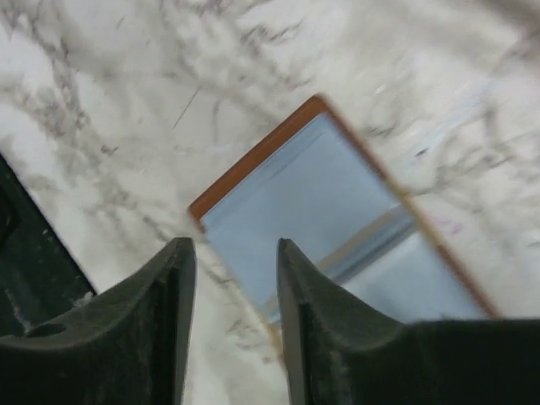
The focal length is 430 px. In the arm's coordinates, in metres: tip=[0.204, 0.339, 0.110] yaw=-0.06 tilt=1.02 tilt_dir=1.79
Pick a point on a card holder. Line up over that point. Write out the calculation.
Card holder: pixel (307, 191)
Spot straight below the gripper: (310, 241)
Offset right in the image ≈ 0.000 m
Offset up in the image ≈ 0.027 m
Image right, in the arm's axes = (cos(yaw), sin(yaw)) = (cos(-0.06), sin(-0.06)) = (0.998, -0.060)
Image up, in the arm's axes = (-sin(yaw), cos(yaw)) = (0.060, 0.998)
Move = offset right · image right + offset up · image up = 0.000 · (0.998, -0.060) + 0.027 · (0.060, 0.998) = (0.002, 0.027) m
New position = tip + move = (0.204, 0.339) + (0.002, 0.027) = (0.206, 0.366) m
Distance to move = √(0.002² + 0.027²) = 0.027 m
Lined up before moving (within 0.02 m)? 0.027 ≥ 0.02, so no
